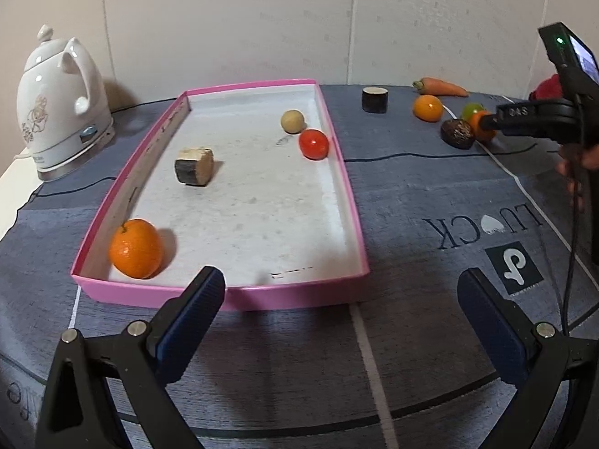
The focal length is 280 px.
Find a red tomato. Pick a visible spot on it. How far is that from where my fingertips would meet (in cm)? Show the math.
Where the fingertips would meet: pixel (340, 259), depth ~ 13.1 cm
Red tomato: pixel (314, 143), depth ~ 24.6 cm
Forward = object depth - fingertip depth = 24.6 - 13.1 = 11.5 cm
Right of the fingertips ~ -2.3 cm
Down from the fingertips ~ -7.3 cm
Distance = sqrt(forward**2 + right**2 + down**2) = sqrt(11.5**2 + (-2.3)**2 + (-7.3)**2) = 13.8 cm
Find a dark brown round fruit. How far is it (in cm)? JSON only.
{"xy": [458, 133], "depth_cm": 28.6}
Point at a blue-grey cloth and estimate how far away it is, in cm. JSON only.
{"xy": [273, 383], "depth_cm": 11.0}
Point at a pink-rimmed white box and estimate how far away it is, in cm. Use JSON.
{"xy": [273, 219], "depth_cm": 19.8}
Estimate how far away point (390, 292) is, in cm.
15.8
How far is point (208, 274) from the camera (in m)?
0.093
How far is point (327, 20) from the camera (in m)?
0.356
